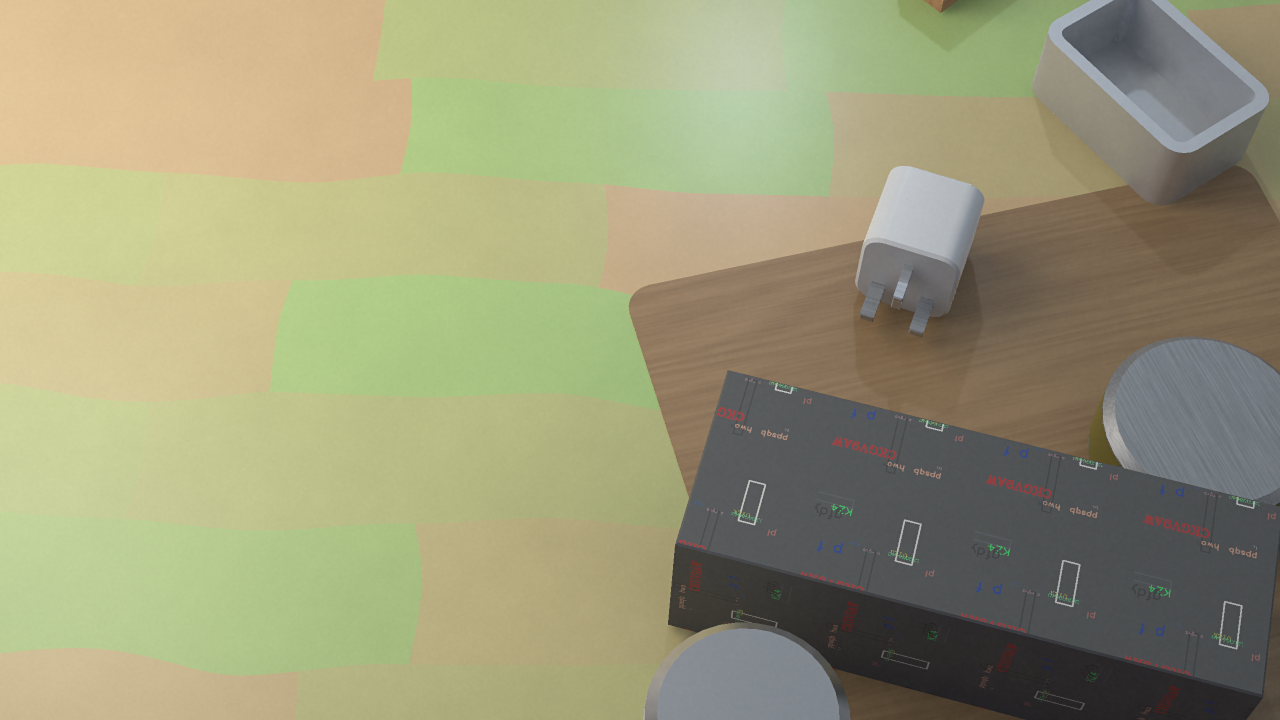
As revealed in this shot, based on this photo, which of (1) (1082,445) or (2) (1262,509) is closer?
(2) (1262,509)

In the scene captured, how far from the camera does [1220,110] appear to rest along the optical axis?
0.893 metres

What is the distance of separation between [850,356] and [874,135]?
0.125m

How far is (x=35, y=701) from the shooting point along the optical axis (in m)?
0.737

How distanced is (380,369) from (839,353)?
0.197m

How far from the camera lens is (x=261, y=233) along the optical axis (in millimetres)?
858

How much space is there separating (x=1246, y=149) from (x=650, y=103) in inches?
10.88

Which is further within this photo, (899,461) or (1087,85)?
(1087,85)

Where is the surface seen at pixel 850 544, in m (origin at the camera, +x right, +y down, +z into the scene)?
(0.077, 0.067, 0.702)

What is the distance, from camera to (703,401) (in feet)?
2.677

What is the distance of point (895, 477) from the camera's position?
718mm

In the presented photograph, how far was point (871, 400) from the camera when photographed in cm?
81.8

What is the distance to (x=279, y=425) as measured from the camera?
2.642 ft

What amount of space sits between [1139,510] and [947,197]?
0.573 ft

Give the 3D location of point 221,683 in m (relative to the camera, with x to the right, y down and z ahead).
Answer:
(-0.161, 0.125, 0.743)

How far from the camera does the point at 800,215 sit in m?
0.871
